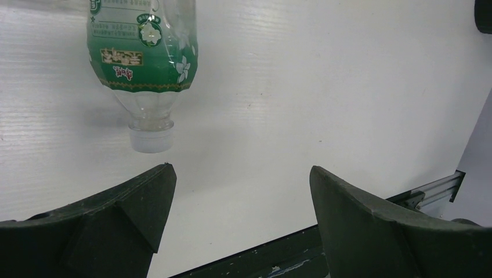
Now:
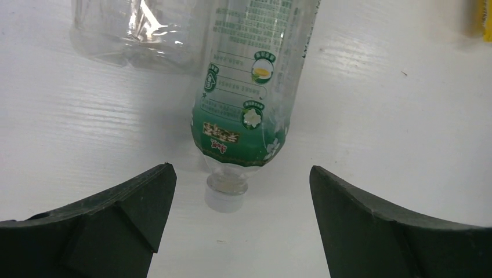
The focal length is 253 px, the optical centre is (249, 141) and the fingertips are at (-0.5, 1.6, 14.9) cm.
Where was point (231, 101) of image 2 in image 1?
[122, 18]
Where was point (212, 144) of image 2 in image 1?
[116, 73]
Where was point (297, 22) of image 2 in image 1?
out of view
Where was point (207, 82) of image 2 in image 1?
[91, 3]
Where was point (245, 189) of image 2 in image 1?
[172, 124]
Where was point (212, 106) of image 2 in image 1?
[104, 29]
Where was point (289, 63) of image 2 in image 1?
out of view
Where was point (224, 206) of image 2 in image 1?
[155, 145]
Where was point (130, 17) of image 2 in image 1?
out of view
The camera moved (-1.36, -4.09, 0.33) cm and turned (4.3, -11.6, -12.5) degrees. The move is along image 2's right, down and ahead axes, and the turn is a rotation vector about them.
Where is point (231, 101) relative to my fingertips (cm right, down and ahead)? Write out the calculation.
In image 1: (122, 18)
Lens distortion: small
With the camera's turn undone = (122, 18) rotated by (-4.3, 11.6, 12.5) degrees = (208, 31)
Shift in y = 31 − 101 = -70 px
Pixels from centre = 31 − 141 = -110 px
Depth = (focal length × move down − pixels from centre × move ahead) / shift = (253 × (-4.09) − (-110) × 0.33) / (-70) = (-1034.77 − (-36.3)) / (-70) = -998.47 / (-70) = 14.3 cm
Right of the camera = (x − centre x) × depth / focal length = (231 − 249) × 14.3 / 253 = -1.0 cm
Down from the camera = (y − centre y) × depth / focal length = (101 − 141) × 14.3 / 253 = -2.3 cm
Offset = (right, down, depth) − fingertips = (-1.0, -2.3, 14.3) − (-0.5, 1.6, 14.9) = (-0.5, -3.9, -0.6) cm
Between the fingers? no
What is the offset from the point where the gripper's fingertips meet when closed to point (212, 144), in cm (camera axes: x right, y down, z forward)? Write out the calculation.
In image 1: (116, 73)
Lens distortion: small
With the camera's turn undone = (116, 73) rotated by (-4.3, 11.6, 12.5) degrees = (191, 78)
Shift in y = 78 − 144 = -66 px
Pixels from centre = 78 − 141 = -63 px
Depth = (focal length × move down − pixels from centre × move ahead) / shift = (253 × (-4.09) − (-63) × 0.33) / (-66) = (-1034.77 − (-20.79)) / (-66) = -1013.98 / (-66) = 15.4 cm
Right of the camera = (x − centre x) × depth / focal length = (212 − 249) × 15.4 / 253 = -2.3 cm
Down from the camera = (y − centre y) × depth / focal length = (144 − 141) × 15.4 / 253 = 0.2 cm
Offset = (right, down, depth) − fingertips = (-2.3, 0.2, 15.4) − (-0.5, 1.6, 14.9) = (-1.8, -1.4, 0.5) cm
Between the fingers? maybe
